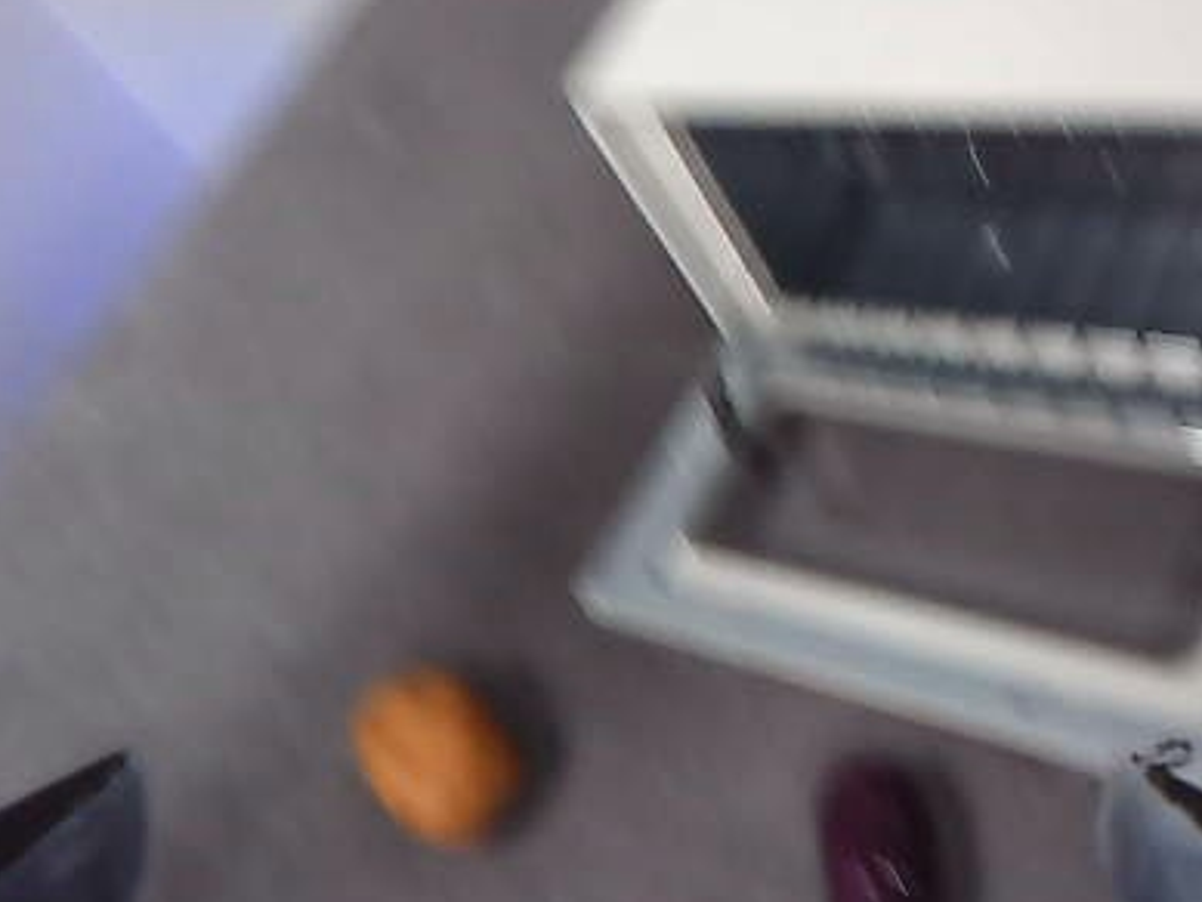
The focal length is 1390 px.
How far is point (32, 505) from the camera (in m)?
0.90
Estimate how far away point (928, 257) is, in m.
0.65
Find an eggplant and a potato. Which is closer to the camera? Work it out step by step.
Eggplant: pixel (876, 832), depth ≈ 51.2 cm
Potato: pixel (437, 755), depth ≈ 59.5 cm
Compare the depths: 51.2 < 59.5
Closer: eggplant
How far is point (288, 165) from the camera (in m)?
0.99
